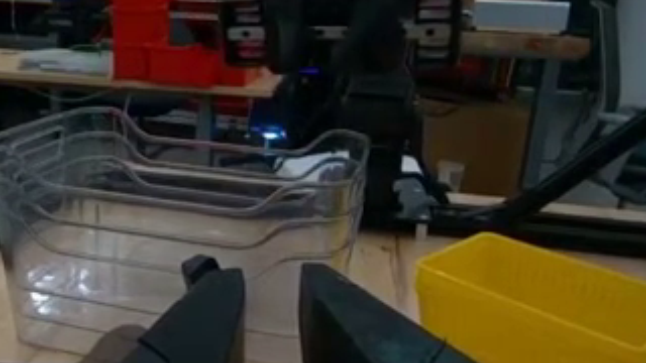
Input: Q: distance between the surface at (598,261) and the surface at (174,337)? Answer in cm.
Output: Straight line: 70.6 cm.
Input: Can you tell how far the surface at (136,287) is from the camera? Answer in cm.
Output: 40.6 cm.
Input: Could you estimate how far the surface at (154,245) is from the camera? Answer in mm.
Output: Approximately 393 mm.
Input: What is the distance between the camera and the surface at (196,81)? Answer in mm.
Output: Its depth is about 2257 mm.
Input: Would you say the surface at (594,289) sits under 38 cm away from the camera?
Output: no
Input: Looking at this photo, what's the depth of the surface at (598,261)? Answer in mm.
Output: Maybe 713 mm.
